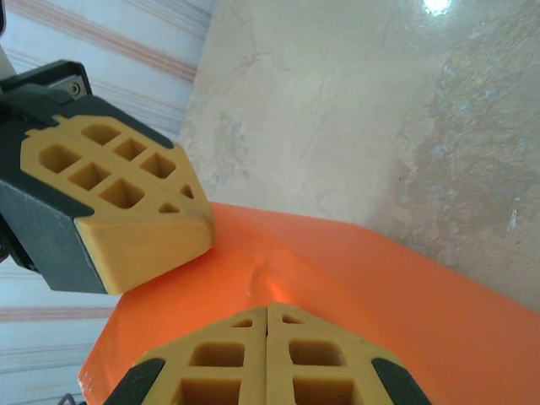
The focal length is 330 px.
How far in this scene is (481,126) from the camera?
0.682 ft

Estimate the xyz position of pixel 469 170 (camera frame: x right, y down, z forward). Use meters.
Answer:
(0.128, -0.019, 0.209)

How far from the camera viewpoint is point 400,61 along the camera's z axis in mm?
264

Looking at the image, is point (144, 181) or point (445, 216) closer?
point (144, 181)

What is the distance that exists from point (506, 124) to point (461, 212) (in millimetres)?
58

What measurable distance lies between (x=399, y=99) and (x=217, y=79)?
35.4 centimetres

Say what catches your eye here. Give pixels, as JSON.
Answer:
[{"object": "paper", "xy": [388, 295]}]

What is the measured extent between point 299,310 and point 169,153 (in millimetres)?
73

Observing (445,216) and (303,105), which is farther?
(303,105)

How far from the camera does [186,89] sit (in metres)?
0.655

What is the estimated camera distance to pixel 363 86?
0.953 feet

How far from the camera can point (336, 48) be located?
0.326m

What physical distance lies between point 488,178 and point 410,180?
50 mm

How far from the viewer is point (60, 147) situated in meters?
0.106

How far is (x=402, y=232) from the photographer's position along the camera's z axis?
0.781ft

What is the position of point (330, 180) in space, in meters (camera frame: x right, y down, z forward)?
(0.057, -0.019, 0.303)

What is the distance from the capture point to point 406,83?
25.6 centimetres

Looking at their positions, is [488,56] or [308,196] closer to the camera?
[488,56]
